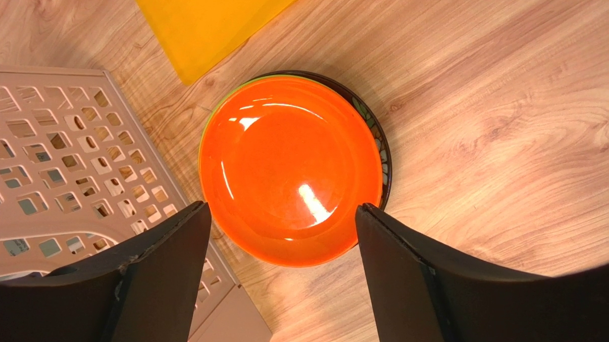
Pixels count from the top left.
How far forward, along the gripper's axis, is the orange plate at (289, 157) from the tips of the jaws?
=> ~92 mm
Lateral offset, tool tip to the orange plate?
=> Right by 6 mm
